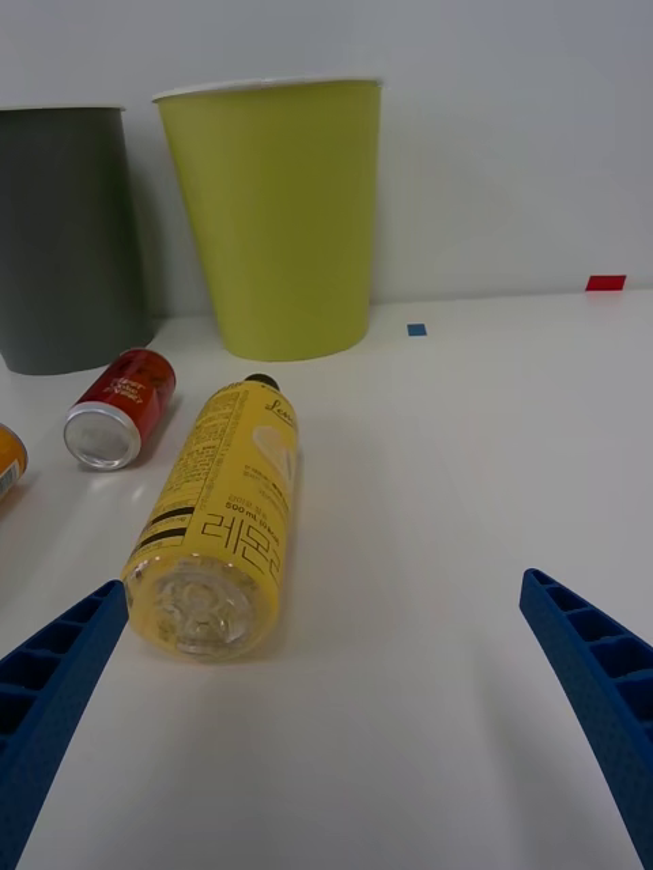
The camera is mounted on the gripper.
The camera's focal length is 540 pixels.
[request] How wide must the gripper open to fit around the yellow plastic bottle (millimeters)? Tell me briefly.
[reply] Around 62 millimetres, I'd say.
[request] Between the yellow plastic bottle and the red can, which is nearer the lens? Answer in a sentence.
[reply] The yellow plastic bottle is in front.
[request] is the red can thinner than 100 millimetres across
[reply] yes
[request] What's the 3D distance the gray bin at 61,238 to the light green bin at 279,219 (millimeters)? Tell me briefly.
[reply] ~199 millimetres
